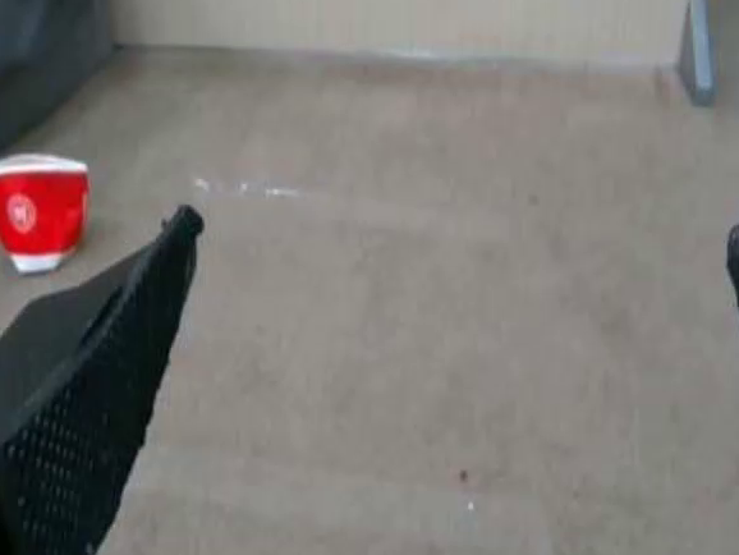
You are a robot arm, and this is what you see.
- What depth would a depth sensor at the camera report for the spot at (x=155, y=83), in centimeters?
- I'd say 127.8 cm.
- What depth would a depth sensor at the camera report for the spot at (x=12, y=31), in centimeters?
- I'd say 104.8 cm.
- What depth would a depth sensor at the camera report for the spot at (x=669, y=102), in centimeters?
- I'd say 107.3 cm.
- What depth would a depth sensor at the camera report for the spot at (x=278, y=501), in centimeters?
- I'd say 59.4 cm.
